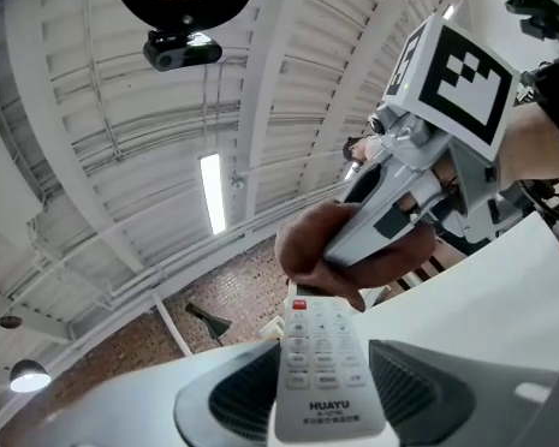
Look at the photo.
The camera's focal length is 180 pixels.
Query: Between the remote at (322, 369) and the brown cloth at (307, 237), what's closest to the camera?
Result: The remote.
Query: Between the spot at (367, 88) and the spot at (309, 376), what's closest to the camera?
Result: The spot at (309, 376).
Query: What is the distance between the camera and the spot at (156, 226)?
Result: About 8.3 ft.
